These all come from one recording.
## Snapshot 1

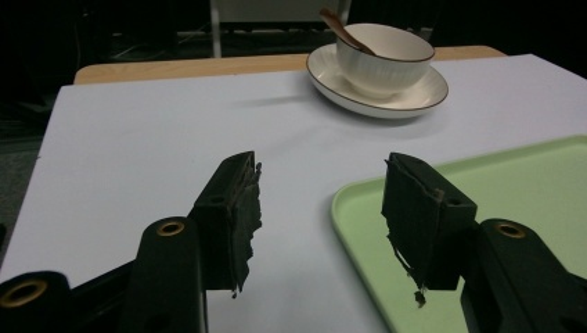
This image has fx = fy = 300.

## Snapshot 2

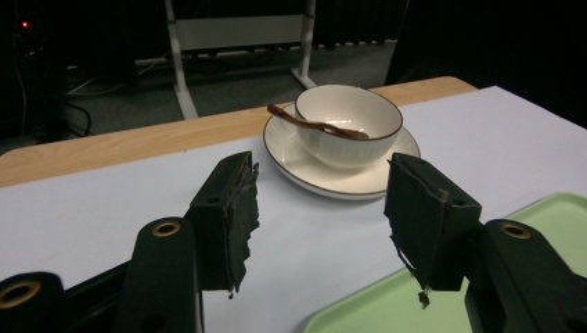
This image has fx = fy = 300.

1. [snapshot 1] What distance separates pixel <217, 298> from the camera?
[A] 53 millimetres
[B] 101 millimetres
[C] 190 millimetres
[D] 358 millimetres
C
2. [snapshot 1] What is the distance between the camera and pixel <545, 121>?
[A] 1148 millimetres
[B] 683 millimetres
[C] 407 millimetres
C
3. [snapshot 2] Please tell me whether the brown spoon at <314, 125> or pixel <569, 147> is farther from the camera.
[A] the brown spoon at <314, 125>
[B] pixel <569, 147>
B
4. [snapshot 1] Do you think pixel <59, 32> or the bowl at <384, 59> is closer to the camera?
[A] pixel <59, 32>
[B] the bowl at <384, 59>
B
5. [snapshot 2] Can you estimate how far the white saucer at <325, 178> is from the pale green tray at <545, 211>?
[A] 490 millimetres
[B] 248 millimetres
B
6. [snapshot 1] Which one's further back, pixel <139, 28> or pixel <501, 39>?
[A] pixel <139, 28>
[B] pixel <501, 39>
A
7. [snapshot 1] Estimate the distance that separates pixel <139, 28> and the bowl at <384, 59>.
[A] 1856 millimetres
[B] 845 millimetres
A
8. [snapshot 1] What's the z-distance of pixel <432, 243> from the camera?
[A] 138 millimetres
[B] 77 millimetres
B
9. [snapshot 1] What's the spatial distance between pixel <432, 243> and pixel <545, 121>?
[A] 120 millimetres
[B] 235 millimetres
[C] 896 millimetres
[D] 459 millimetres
D
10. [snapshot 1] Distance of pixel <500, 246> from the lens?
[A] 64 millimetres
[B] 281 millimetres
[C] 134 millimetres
A
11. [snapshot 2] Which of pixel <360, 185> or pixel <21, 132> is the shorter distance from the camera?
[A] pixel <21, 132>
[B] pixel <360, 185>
B
